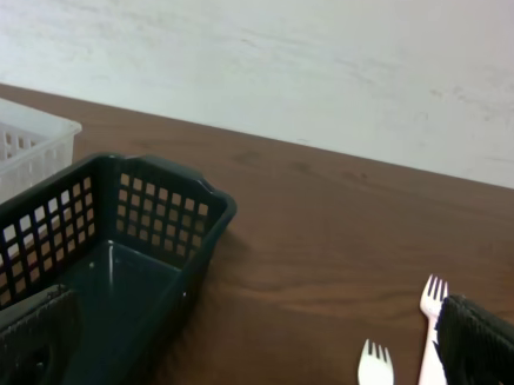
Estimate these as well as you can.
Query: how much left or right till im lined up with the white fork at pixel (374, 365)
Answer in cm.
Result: right: 9.1cm
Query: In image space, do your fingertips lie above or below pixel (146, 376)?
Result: above
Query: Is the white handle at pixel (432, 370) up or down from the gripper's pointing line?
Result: down
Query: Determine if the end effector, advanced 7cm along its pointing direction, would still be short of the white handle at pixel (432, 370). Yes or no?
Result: yes
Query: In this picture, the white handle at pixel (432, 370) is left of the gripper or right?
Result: right
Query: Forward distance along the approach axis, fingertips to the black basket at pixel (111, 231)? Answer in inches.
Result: 8.5in
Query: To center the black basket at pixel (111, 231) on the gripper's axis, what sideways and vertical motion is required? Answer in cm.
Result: left: 12.9cm, down: 10.9cm
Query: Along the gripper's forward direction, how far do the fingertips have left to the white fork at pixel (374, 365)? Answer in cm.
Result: 13.6cm
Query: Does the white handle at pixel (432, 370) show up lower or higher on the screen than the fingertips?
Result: lower
